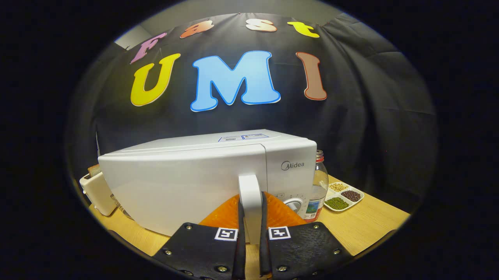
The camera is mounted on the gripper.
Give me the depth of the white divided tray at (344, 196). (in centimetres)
About 28.9 cm.

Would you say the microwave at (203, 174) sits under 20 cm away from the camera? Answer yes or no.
Yes.

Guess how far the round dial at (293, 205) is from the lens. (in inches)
About 6.1 in.

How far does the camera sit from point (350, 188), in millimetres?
About 318 mm.

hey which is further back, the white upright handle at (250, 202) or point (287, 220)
The white upright handle at (250, 202).

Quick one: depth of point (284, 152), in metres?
About 0.142 m.

